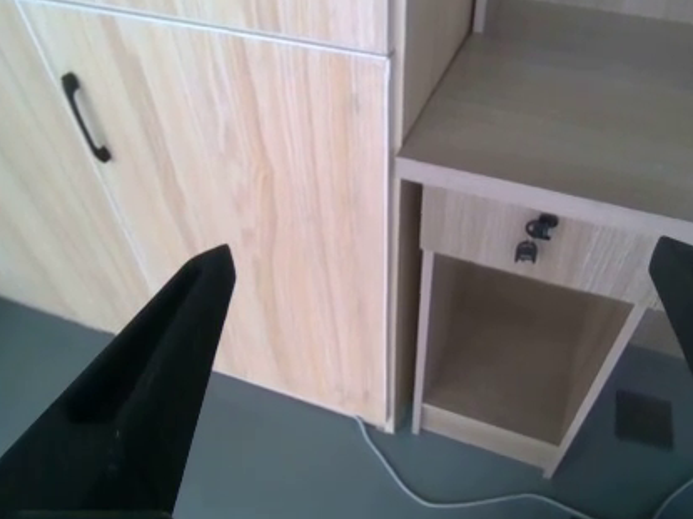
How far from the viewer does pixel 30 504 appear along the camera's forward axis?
0.072 m

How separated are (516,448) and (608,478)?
0.179 m

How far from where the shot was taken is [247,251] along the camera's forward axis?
2.441 ft

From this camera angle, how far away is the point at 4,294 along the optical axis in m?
1.145

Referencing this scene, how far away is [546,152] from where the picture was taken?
21.92 inches

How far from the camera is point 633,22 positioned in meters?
0.732

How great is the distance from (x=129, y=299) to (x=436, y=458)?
613 mm

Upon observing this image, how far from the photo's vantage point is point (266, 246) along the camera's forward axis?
723 mm

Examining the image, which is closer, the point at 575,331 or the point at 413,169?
the point at 413,169

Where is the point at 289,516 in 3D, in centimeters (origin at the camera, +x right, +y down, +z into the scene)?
(-9.6, 44.4, 92.5)

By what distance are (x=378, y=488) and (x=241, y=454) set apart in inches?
10.25

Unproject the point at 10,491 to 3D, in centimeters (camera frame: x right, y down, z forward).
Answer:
(-4.4, 3.1, 7.4)

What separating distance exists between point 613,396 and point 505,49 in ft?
2.313

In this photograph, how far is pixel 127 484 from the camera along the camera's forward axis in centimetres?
8.4

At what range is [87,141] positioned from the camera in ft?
2.219

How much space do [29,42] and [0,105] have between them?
0.137m

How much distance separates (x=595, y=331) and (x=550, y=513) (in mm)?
339

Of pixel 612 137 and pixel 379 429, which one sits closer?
pixel 612 137

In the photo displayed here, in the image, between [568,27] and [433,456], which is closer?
[568,27]

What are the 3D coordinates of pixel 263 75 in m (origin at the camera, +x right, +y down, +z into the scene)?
(-0.080, -0.179, 0.548)

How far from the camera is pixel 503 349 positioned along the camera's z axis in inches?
39.18
